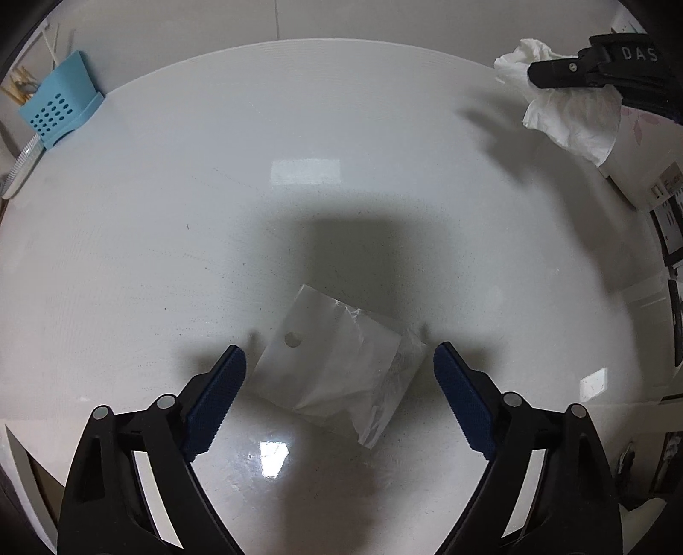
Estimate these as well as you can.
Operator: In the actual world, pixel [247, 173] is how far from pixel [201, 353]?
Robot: Looks like 11.9 cm.
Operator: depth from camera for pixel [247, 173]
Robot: Approximately 16.1 cm.
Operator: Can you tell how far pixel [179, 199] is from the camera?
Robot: That's 15.4 cm.
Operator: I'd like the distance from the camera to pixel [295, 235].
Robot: 14.8 cm from the camera.
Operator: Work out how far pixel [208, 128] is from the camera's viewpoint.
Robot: I'd estimate 17.7 cm.
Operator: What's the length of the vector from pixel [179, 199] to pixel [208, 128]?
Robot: I'd say 7.7 cm.
